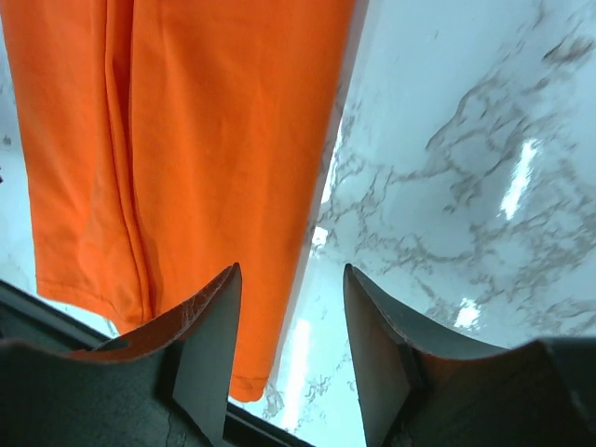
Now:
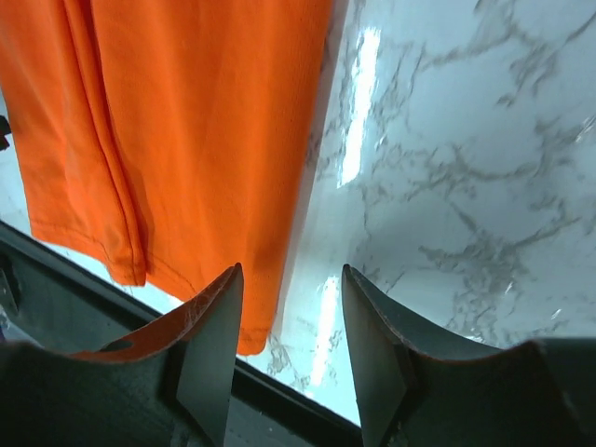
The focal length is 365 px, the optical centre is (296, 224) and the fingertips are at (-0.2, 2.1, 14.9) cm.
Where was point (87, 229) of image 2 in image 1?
[95, 288]
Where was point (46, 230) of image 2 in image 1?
[53, 289]
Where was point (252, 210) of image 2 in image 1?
[259, 280]
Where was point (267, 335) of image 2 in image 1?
[265, 383]
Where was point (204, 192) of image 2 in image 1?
[216, 263]
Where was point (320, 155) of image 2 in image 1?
[314, 237]
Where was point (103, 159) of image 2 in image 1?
[126, 233]
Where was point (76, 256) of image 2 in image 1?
[76, 312]
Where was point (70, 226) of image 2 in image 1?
[77, 285]
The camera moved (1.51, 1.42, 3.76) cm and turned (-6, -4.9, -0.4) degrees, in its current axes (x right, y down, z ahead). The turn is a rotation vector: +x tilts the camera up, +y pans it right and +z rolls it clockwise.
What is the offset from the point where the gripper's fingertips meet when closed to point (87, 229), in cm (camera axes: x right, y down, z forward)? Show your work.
In image 1: (95, 288)
Lens distortion: small
With the camera's turn undone = (95, 288) rotated by (6, 4.9, 0.4) degrees = (136, 246)
Shift in x = 136 - 87 = 49 px
Pixels from centre = 136 - 296 = -160 px
Depth = (focal length · move right - pixels from centre · move ahead) / shift = (365 · 1.51 - (-160) · 3.76) / 49 = (551.15 - (-601.6)) / 49 = 1152.75 / 49 = 23.5 cm
Right of the camera = (x - centre x) · depth / focal length = (87 - 296) · 23.5 / 365 = -13.5 cm
Down from the camera = (y - centre y) · depth / focal length = (229 - 224) · 23.5 / 365 = 0.3 cm
Offset = (right, down, depth) - fingertips = (-13.5, 0.3, 23.5) - (-0.2, 2.1, 14.9) = (-13.3, -1.8, 8.6) cm
Between the fingers? no
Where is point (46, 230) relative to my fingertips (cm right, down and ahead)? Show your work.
In image 1: (53, 289)
Lens distortion: small
With the camera's turn undone = (53, 289) rotated by (6, 4.9, 0.4) degrees = (98, 246)
Shift in x = 98 - 46 = 52 px
Pixels from centre = 98 - 296 = -198 px
Depth = (focal length · move right - pixels from centre · move ahead) / shift = (365 · 1.51 - (-198) · 3.76) / 52 = (551.15 - (-744.48)) / 52 = 1295.63 / 52 = 24.9 cm
Right of the camera ≈ -17.3 cm
Down from the camera ≈ 0.4 cm
Offset = (right, down, depth) - fingertips = (-17.3, 0.4, 24.9) - (-0.2, 2.1, 14.9) = (-17.1, -1.7, 10.0) cm
Between the fingers? no
